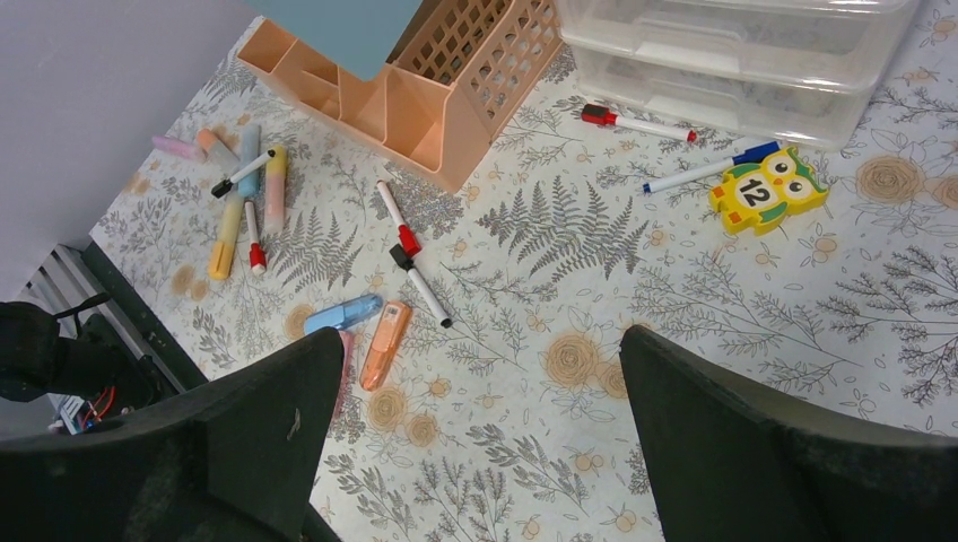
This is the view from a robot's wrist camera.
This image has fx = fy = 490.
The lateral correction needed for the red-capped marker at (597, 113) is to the right.
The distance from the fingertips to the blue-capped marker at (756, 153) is 337 mm.
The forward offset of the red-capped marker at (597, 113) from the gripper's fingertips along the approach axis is 324 mm.
